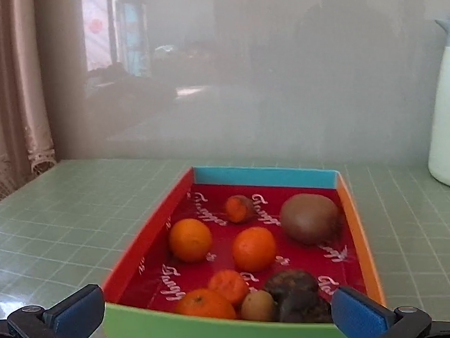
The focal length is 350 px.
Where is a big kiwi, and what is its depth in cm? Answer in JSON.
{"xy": [310, 218], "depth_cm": 31.4}
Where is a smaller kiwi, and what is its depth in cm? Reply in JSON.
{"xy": [258, 305], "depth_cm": 22.3}
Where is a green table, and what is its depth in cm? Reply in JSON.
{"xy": [33, 218], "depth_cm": 41.6}
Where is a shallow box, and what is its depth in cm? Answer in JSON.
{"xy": [243, 330], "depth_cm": 16.7}
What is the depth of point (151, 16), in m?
0.56
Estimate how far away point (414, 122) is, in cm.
51.6
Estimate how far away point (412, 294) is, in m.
0.25
